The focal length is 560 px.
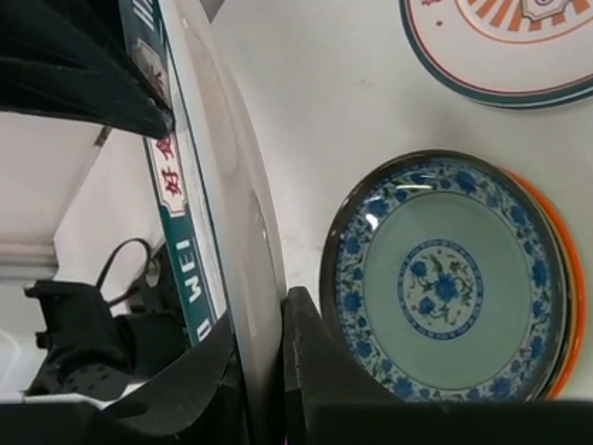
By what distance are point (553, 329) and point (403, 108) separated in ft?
0.574

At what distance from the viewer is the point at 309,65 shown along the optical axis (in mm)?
432

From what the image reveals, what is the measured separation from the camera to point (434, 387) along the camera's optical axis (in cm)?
29.9

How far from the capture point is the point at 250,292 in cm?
10.8

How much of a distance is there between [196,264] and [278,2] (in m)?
0.311

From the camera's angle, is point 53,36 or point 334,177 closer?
point 53,36

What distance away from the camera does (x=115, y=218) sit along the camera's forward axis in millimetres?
655

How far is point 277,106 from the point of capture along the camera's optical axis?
18.00 inches

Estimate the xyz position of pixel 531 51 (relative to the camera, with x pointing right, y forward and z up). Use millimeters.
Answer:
(123, 292, 89)

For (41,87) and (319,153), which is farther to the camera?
(319,153)

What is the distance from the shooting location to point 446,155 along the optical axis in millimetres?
292

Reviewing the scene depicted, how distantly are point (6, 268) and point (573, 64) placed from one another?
2.370ft

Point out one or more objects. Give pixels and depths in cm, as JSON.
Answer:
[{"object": "orange plate", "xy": [579, 295], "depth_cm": 24.7}, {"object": "blue-patterned plate", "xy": [443, 279], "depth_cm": 29.9}]

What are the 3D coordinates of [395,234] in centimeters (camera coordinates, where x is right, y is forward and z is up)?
(5.7, 32.4, -0.7)

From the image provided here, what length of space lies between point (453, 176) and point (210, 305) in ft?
0.481

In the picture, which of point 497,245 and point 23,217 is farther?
point 23,217

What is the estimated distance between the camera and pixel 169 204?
0.246m

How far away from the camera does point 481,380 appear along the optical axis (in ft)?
0.912
